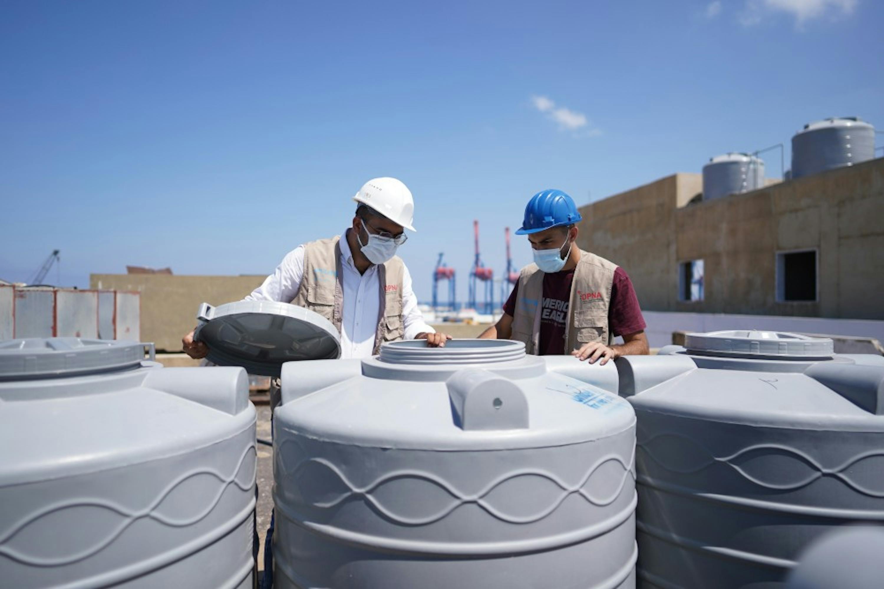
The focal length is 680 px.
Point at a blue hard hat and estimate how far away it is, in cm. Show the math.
Position in the image: (548, 212)
Opposite edges: (515, 231), (573, 202)
Apparent size = sqrt((573 - 515)**2 + (231 - 202)**2) = 65 px
Actual size ~ 26.1 cm
Depth = focal length * actual size / apparent size = 680 * 26.1 / 65 = 273.0 cm
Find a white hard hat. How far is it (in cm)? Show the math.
Position in the image: (389, 200)
Opposite edges: (362, 185), (414, 215)
Apparent size = sqrt((414 - 362)**2 + (215 - 185)**2) = 60 px
Actual size ~ 23.9 cm
Depth = focal length * actual size / apparent size = 680 * 23.9 / 60 = 270.9 cm
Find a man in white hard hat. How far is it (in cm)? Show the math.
Position in the image: (354, 275)
Opposite edges: (195, 358), (413, 230)
Apparent size = sqrt((413 - 195)**2 + (358 - 230)**2) = 253 px
Actual size ~ 103.5 cm
Depth = focal length * actual size / apparent size = 680 * 103.5 / 253 = 278.2 cm
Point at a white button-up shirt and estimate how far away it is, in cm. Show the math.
Position in the image: (354, 300)
Opposite edges: (272, 274), (433, 330)
Apparent size = sqrt((433 - 272)**2 + (330 - 274)**2) = 170 px
Actual size ~ 71.3 cm
Depth = focal length * actual size / apparent size = 680 * 71.3 / 170 = 285.2 cm
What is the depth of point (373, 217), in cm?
269.5
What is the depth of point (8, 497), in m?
1.348
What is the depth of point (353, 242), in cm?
282.3
